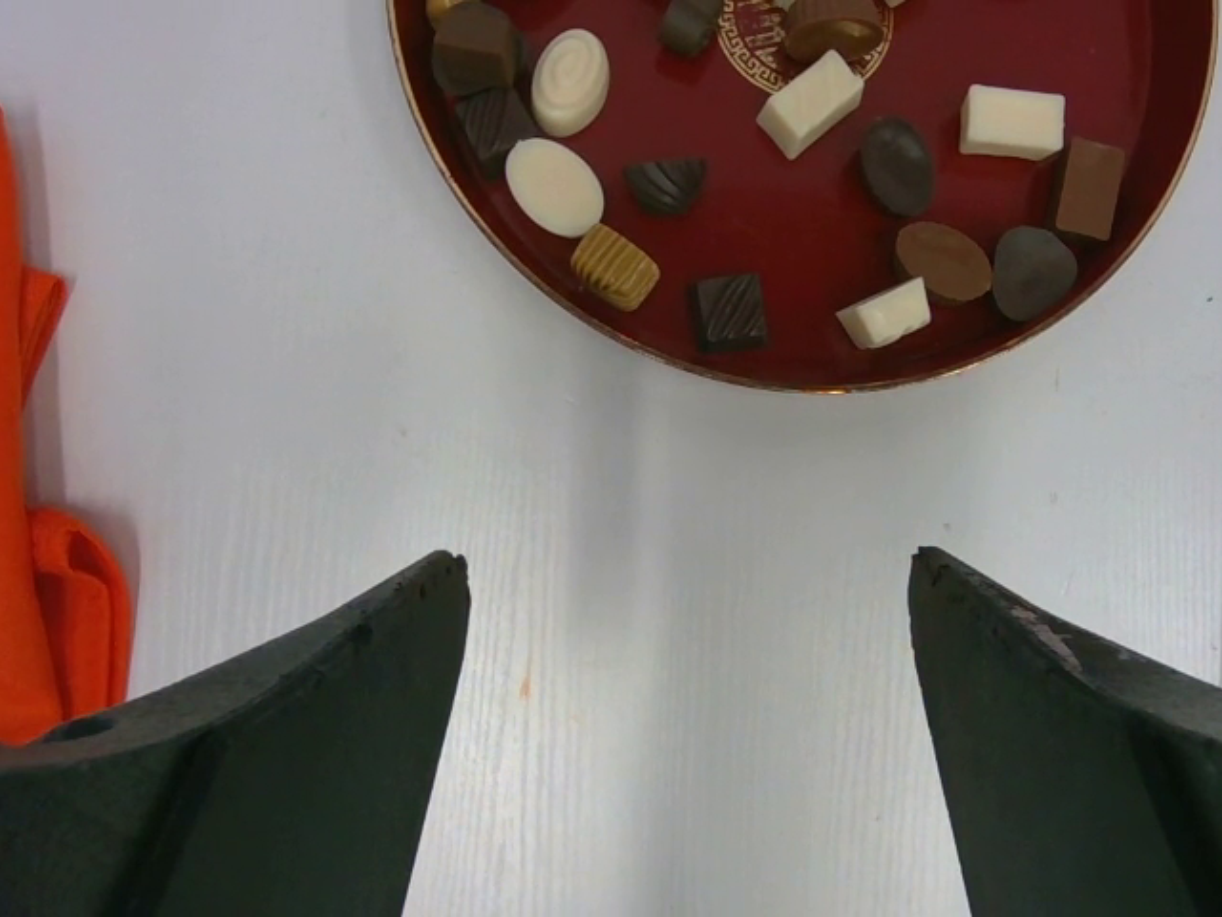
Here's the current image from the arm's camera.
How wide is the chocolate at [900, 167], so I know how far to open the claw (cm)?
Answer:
Approx. 2.4 centimetres
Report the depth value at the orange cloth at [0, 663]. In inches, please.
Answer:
Approx. 10.6 inches
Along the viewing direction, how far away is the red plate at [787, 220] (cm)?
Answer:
Approx. 30.9 centimetres
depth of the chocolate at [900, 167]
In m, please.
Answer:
Approx. 0.298 metres
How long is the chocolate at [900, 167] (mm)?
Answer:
Approx. 37 millimetres
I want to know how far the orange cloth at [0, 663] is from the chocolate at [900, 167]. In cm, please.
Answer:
Approx. 35.0 centimetres
